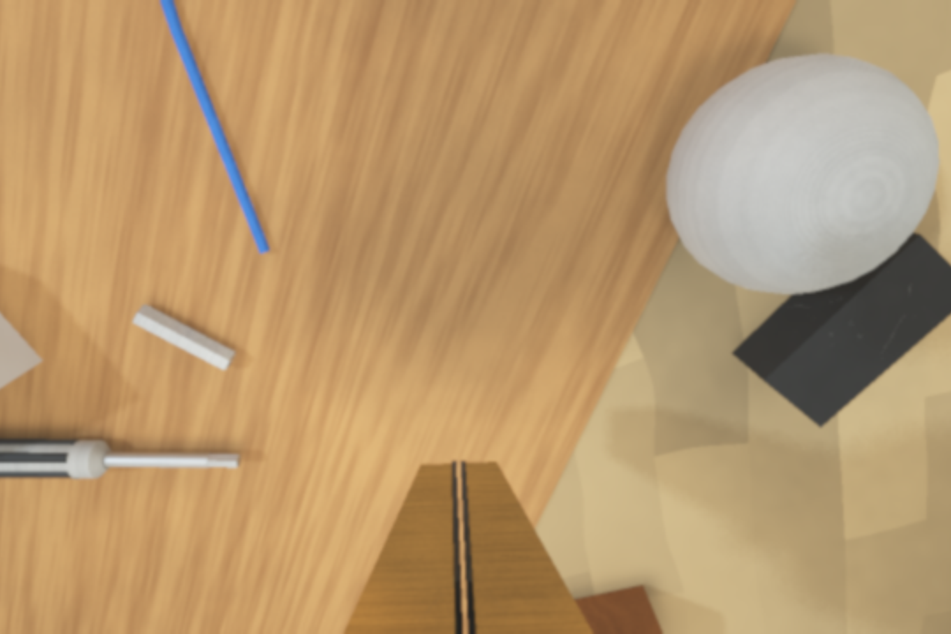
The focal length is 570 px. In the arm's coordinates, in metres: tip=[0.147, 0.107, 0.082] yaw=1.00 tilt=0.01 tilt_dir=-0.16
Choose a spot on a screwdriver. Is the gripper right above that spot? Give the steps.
Screwdriver: at (53, 458)
Where the gripper would land: (453, 365)
Error right in the image ~ -0.134 m
Error up in the image ~ -0.023 m
Image right, in the arm's axes = (cos(yaw), sin(yaw)) = (cos(1.00), sin(1.00)) = (0.540, 0.841)
Image up, in the arm's axes = (-sin(yaw), cos(yaw)) = (-0.841, 0.540)
Move = error right * image right + error up * image up = -0.134 * (0.540, 0.841) + (-0.023) * (-0.841, 0.540) = (-0.053, -0.125) m
Target = tip + move = (0.147, 0.107) + (-0.053, -0.125) = (0.094, -0.018) m
Length of the move = sqrt((-0.053)**2 + (-0.125)**2) = 0.136 m
Lined up (within 0.02 m)? 0.136 >= 0.02, so no
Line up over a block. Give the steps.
Block: at (853, 330)
Where the gripper would land: (453, 365)
Error right in the image ~ 0.118 m
Error up in the image ~ 0.015 m
Image right, in the arm's axes = (cos(yaw), sin(yaw)) = (cos(1.00), sin(1.00)) = (0.540, 0.841)
Image up, in the arm's axes = (-sin(yaw), cos(yaw)) = (-0.841, 0.540)
Move = error right * image right + error up * image up = 0.118 * (0.540, 0.841) + 0.015 * (-0.841, 0.540) = (0.051, 0.107) m
Target = tip + move = (0.147, 0.107) + (0.051, 0.107) = (0.198, 0.214) m
Length of the move = sqrt(0.051**2 + 0.107**2) = 0.119 m
Already lined up (within 0.02 m)? 0.119 >= 0.02, so no
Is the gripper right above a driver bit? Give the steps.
Driver bit: at (184, 337)
Where the gripper would land: (453, 365)
Error right in the image ~ -0.085 m
Error up in the image ~ 0.016 m
Image right, in the arm's axes = (cos(yaw), sin(yaw)) = (cos(1.00), sin(1.00)) = (0.540, 0.841)
Image up, in the arm's axes = (-sin(yaw), cos(yaw)) = (-0.841, 0.540)
Move = error right * image right + error up * image up = -0.085 * (0.540, 0.841) + 0.016 * (-0.841, 0.540) = (-0.059, -0.063) m
Target = tip + move = (0.147, 0.107) + (-0.059, -0.063) = (0.088, 0.044) m
Length of the move = sqrt((-0.059)**2 + (-0.063)**2) = 0.086 m
Lined up (within 0.02 m)? 0.086 >= 0.02, so no
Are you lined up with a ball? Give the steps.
Ball: at (802, 173)
Where the gripper would land: (453, 365)
Error right in the image ~ 0.074 m
Error up in the image ~ 0.065 m
Image right, in the arm's axes = (cos(yaw), sin(yaw)) = (cos(1.00), sin(1.00)) = (0.540, 0.841)
Image up, in the arm's axes = (-sin(yaw), cos(yaw)) = (-0.841, 0.540)
Move = error right * image right + error up * image up = 0.074 * (0.540, 0.841) + 0.065 * (-0.841, 0.540) = (-0.015, 0.097) m
Target = tip + move = (0.147, 0.107) + (-0.015, 0.097) = (0.132, 0.204) m
Length of the move = sqrt((-0.015)**2 + 0.097**2) = 0.098 m
Lined up (within 0.02 m)? 0.098 >= 0.02, so no
